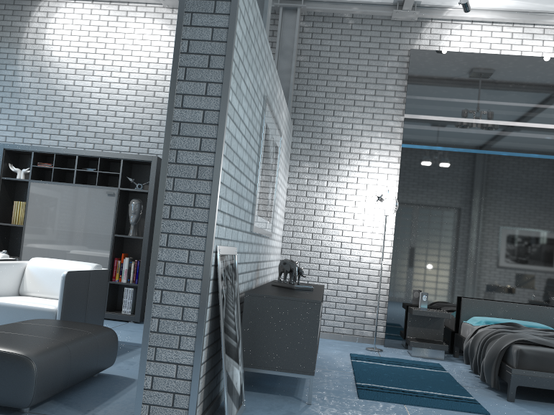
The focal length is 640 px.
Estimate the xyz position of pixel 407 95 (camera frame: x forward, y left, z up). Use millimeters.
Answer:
(7533, -1529, 1308)

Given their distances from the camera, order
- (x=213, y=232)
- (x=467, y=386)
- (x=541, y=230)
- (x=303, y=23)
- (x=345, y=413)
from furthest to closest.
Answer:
(x=303, y=23)
(x=541, y=230)
(x=467, y=386)
(x=345, y=413)
(x=213, y=232)

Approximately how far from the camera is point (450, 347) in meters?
7.28

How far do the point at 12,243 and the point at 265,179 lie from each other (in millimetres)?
4119

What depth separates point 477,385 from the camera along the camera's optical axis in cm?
550

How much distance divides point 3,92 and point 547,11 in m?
6.68

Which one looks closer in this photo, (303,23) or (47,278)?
(47,278)

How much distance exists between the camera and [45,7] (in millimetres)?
8157

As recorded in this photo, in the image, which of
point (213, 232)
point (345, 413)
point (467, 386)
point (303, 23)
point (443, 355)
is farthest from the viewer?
point (303, 23)

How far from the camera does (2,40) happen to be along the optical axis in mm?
8179

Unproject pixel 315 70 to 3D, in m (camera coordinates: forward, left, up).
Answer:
(7.80, -0.46, 1.68)

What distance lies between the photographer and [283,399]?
13.9ft

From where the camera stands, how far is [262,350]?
420 cm

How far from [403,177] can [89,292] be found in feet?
12.7

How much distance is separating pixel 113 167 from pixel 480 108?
173 inches

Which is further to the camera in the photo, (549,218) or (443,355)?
(549,218)

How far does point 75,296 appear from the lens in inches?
199

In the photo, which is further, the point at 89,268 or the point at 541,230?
the point at 541,230

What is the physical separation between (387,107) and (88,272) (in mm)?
4164

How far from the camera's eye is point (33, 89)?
8091mm

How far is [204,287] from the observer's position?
3181 mm

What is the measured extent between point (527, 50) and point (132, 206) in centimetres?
497

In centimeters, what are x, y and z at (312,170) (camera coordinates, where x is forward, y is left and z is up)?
(771, -42, 45)
